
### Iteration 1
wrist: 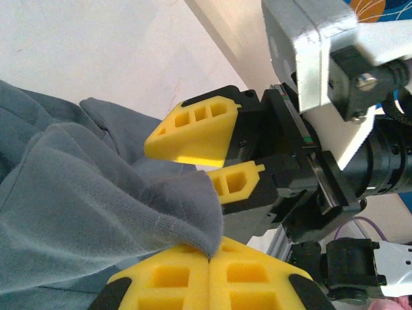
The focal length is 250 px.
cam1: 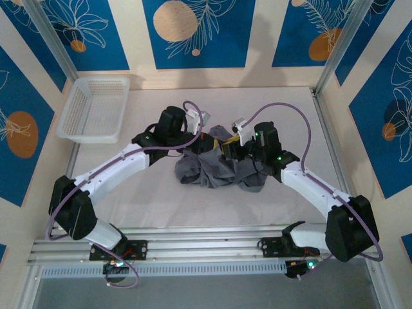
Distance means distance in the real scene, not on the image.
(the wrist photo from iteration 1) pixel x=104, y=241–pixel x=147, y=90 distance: 13.8 inches
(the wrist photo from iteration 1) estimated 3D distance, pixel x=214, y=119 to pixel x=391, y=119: 4.4 inches

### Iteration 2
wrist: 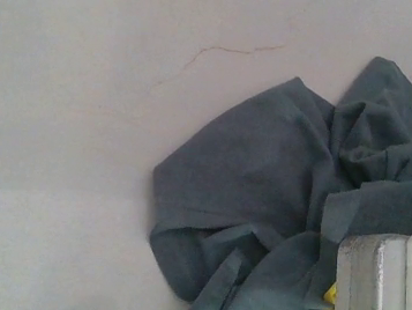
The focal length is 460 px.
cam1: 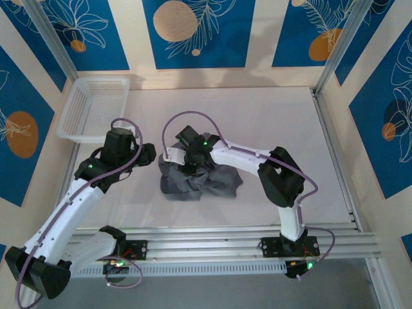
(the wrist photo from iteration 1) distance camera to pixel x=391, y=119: 6.2 inches

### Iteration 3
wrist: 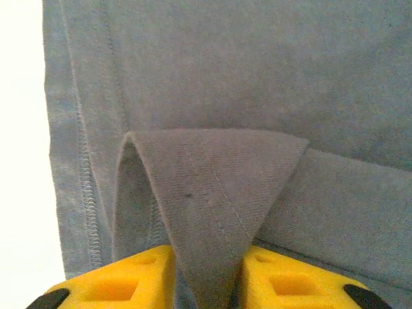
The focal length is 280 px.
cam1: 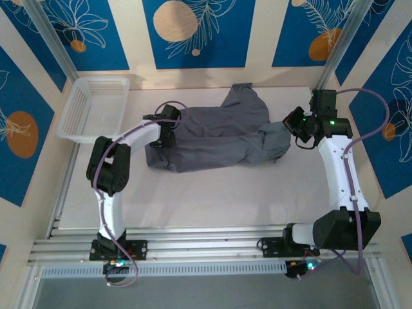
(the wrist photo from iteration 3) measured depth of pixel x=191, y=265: 3.1 inches
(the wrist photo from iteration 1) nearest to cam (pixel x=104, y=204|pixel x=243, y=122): Pixel x=104, y=204
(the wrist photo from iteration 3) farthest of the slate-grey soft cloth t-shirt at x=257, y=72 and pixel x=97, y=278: The slate-grey soft cloth t-shirt at x=257, y=72
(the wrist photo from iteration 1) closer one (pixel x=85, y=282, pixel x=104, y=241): Pixel x=104, y=241
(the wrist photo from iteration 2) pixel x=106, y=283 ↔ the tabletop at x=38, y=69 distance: 6.2 inches
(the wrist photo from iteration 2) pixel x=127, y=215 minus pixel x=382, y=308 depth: 7.0 inches
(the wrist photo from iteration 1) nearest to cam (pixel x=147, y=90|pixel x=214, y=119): Pixel x=214, y=119
